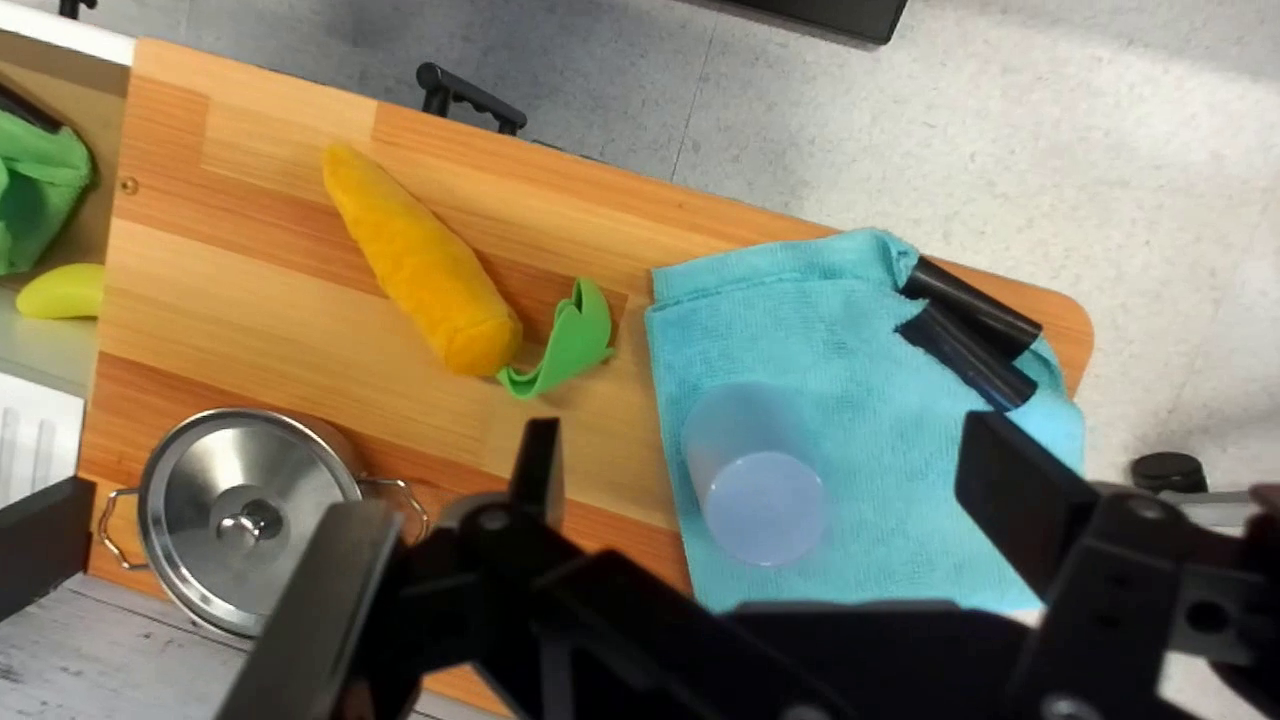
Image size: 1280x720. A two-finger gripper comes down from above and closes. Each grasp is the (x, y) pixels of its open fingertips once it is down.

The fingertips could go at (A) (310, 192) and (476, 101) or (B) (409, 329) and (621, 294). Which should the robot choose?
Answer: B

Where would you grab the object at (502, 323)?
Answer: [[424, 347], [487, 216]]

